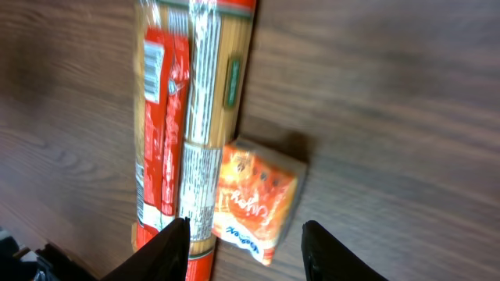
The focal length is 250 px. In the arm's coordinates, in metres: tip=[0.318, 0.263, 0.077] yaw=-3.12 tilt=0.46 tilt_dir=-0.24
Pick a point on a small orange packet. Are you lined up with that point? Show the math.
Small orange packet: at (261, 176)
Going straight down, the gripper lands at: (295, 168)
Gap right in the image ≈ -0.019 m
Gap up in the image ≈ -0.007 m
Image right, in the arm's axes = (cos(yaw), sin(yaw)) = (cos(-3.12), sin(-3.12)) = (-1.000, -0.022)
Image up, in the arm's axes = (-sin(yaw), cos(yaw)) = (0.022, -1.000)
Move = gap right × image right + gap up × image up = -0.019 × (-1.000, -0.022) + (-0.007) × (0.022, -1.000) = (0.019, 0.007) m
Target = tip + move = (0.318, 0.263) + (0.019, 0.007) = (0.337, 0.270) m
Length of the move = √(0.019² + 0.007²) = 0.02025 m
Lined up (within 0.02 m)? 0.02025 ≥ 0.02, so no
